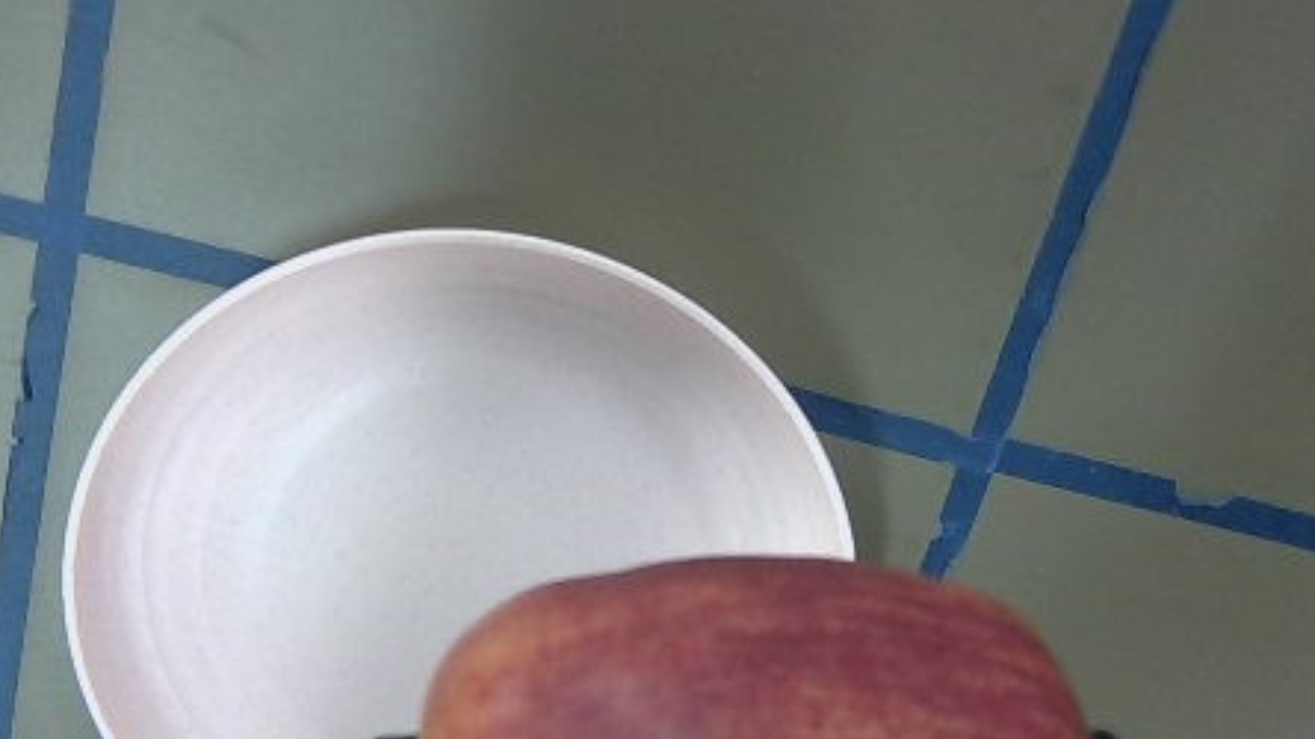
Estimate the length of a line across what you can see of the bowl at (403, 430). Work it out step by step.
True span ≈ 18.3 cm
Edges: (83, 694), (713, 320)
Apparent span = √((713 − 83)² + (694 − 320)²) = 733 px
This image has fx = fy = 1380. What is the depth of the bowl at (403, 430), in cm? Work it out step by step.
Depth = focal length × true span ÷ apparent span = 1380 × 18.3 ÷ 733 = 34.5 cm
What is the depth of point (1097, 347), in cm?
35.6
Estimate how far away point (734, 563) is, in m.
0.14
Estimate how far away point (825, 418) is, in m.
0.36
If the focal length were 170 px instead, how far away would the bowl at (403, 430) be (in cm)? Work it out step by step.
Depth = focal length × true span ÷ apparent span = 170 × 18.3 ÷ 733 = 4.2 cm
